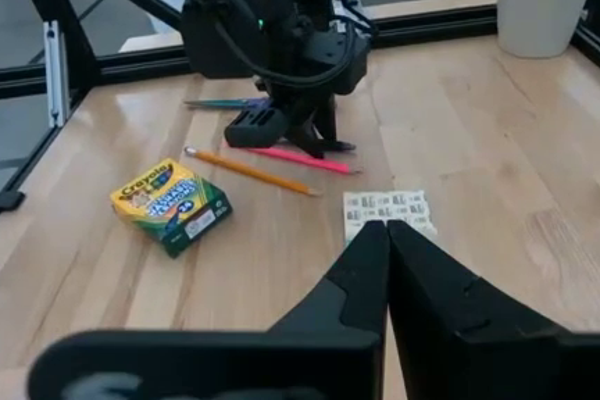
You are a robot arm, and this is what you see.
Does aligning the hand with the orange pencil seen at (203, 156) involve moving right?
nope

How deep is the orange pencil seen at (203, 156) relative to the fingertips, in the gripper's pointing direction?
0.383 m

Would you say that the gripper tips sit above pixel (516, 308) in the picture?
yep

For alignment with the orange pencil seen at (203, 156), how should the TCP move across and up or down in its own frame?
0.165 m to the left, 0.119 m down

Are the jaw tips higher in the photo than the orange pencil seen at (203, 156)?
nope

